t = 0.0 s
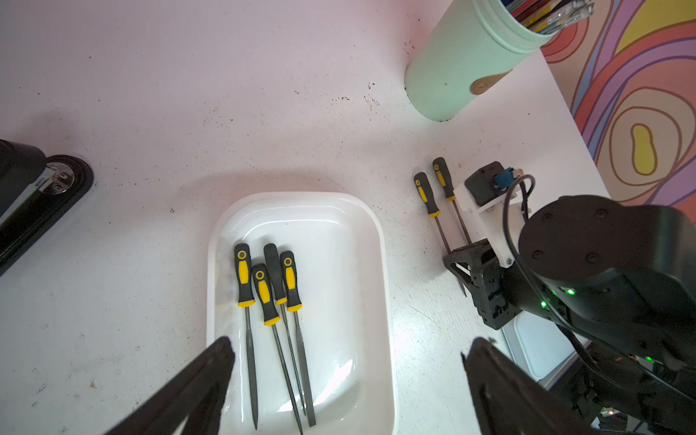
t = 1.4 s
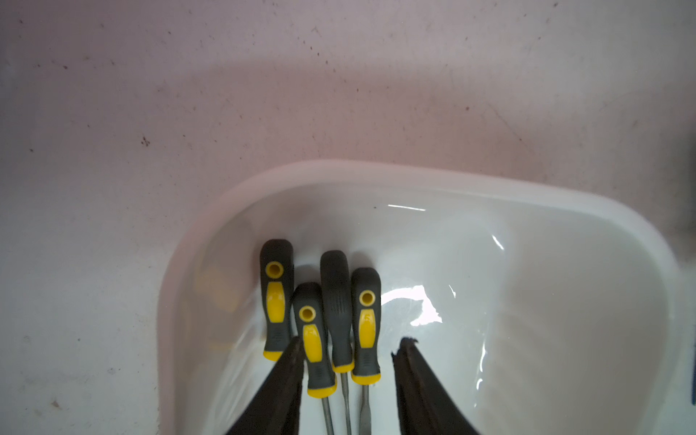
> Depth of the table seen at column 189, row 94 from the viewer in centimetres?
11.8 centimetres
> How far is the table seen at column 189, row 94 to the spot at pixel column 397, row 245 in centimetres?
12.8 centimetres
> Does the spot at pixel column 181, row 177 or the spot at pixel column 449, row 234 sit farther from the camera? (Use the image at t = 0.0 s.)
the spot at pixel column 449, row 234
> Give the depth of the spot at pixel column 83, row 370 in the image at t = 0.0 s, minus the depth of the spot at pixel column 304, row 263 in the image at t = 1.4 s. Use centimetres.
8.4 centimetres
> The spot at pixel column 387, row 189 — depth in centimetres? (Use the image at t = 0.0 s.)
33.9 centimetres
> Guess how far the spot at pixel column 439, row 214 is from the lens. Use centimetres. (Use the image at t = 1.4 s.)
13.2 centimetres
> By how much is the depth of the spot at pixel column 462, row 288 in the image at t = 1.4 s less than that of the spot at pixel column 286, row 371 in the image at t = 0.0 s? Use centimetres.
12.0 centimetres
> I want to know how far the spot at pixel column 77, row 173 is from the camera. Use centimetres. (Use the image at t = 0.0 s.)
23.4 centimetres
